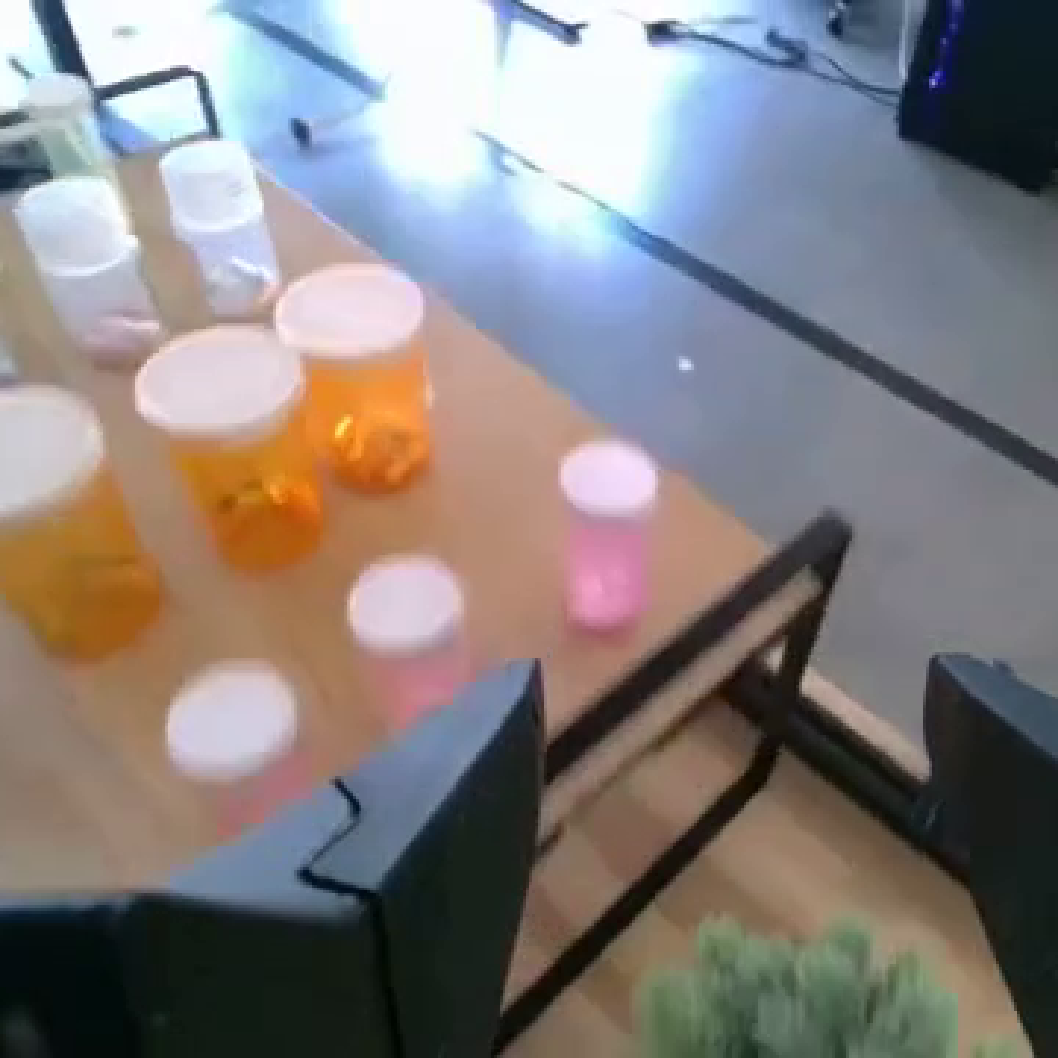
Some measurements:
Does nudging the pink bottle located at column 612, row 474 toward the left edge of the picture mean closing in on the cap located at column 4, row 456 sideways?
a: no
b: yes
b
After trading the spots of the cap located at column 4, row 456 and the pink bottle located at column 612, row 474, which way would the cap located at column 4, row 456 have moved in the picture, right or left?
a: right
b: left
a
